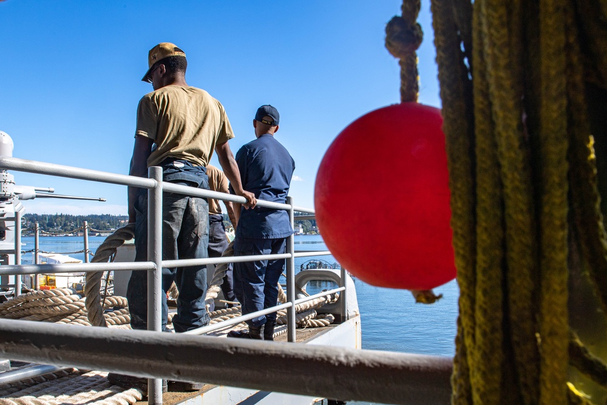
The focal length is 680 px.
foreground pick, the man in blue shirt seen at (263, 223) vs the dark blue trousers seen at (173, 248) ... dark blue trousers
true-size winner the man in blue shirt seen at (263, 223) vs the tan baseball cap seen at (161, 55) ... man in blue shirt
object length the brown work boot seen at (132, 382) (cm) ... 32
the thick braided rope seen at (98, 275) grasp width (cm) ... 8
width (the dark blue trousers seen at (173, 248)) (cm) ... 38
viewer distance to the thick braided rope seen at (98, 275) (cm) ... 343
